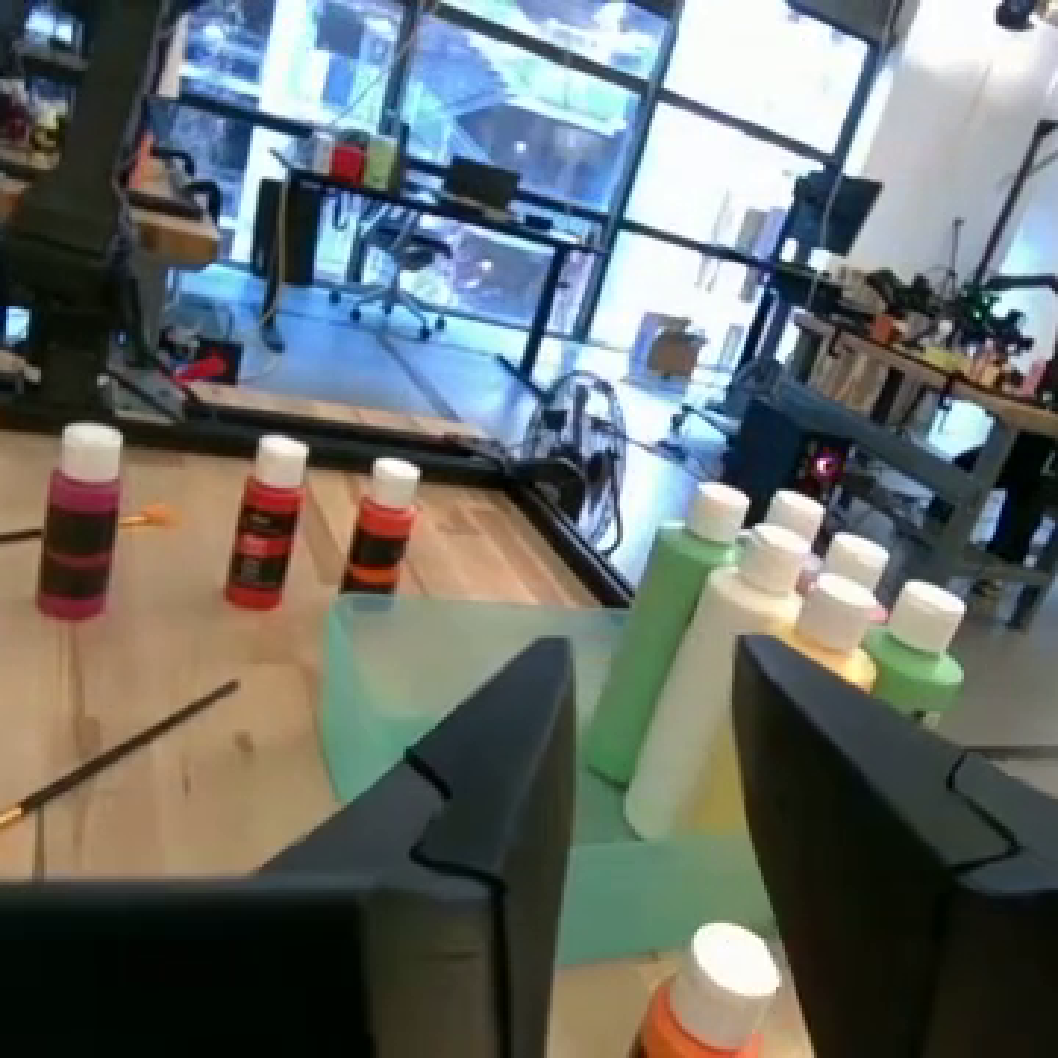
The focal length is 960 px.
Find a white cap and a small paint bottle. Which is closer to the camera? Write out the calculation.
White cap: pixel (727, 980), depth ≈ 26.1 cm
Small paint bottle: pixel (271, 495), depth ≈ 53.3 cm
Compare the depths: 26.1 < 53.3
Closer to the camera: white cap
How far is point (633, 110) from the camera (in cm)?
480.9
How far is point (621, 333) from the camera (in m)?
5.244
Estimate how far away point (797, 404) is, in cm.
361.8
